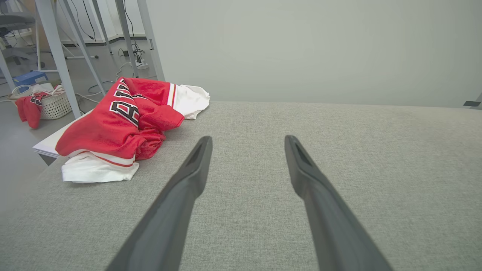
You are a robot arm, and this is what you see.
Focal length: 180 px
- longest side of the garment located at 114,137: 0.244m.
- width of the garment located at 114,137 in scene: 0.109m.
